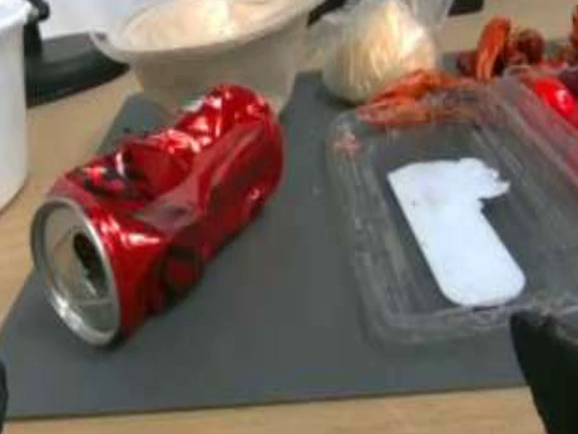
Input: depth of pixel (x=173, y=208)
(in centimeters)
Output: approximately 27.9 cm
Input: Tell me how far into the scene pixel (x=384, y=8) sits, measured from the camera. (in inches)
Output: approximately 19.0 in
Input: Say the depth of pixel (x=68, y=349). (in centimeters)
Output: approximately 26.9 cm
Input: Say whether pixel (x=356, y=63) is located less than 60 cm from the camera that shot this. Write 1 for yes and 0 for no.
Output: 1
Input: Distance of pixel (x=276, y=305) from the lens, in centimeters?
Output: approximately 28.6 cm
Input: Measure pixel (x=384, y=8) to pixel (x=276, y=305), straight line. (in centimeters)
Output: approximately 25.7 cm
